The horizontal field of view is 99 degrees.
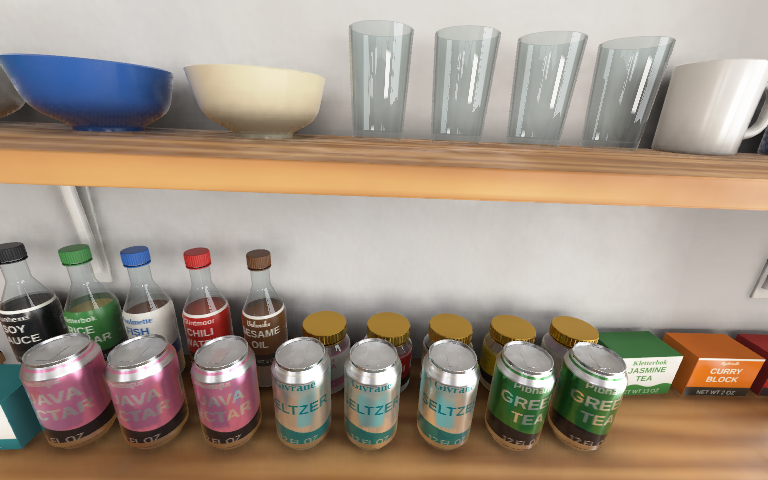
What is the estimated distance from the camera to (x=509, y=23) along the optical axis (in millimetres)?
385

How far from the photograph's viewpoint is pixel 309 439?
0.38 metres

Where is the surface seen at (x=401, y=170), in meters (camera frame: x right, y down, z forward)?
(0.010, -0.039, 0.183)

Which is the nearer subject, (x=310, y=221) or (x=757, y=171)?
(x=757, y=171)

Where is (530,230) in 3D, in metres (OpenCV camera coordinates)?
(0.212, -0.014, 0.476)

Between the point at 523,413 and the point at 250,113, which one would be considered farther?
the point at 523,413

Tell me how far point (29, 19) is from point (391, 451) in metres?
0.65

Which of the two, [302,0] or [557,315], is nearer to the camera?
[302,0]

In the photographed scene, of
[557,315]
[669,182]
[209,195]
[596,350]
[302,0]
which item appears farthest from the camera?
[557,315]

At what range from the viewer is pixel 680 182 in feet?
0.62

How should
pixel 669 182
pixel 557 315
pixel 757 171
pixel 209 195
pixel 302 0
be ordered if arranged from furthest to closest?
pixel 557 315
pixel 209 195
pixel 302 0
pixel 757 171
pixel 669 182

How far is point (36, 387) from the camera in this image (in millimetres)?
339

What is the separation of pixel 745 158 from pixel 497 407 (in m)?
0.38

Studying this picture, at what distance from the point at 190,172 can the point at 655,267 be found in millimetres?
618

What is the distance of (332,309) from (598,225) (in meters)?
0.41

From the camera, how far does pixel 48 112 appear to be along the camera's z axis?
0.954ft

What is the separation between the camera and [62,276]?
0.48 metres

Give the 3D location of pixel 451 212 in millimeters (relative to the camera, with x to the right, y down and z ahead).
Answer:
(95, -39, 463)

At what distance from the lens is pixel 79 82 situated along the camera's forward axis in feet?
0.90

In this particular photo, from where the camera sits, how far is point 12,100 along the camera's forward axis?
1.104 feet

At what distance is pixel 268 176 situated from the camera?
0.18 metres

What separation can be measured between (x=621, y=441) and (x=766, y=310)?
37.0 cm

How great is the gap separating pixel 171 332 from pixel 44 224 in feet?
0.74
